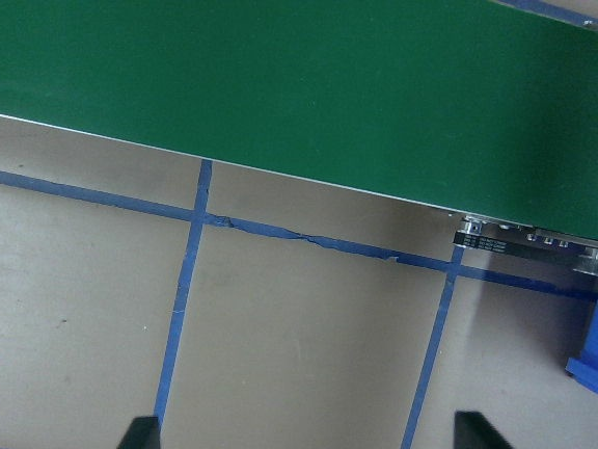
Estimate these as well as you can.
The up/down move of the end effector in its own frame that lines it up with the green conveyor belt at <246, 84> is 15 cm up.
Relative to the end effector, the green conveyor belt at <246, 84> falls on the left.
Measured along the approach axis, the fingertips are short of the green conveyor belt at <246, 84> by 18 cm.
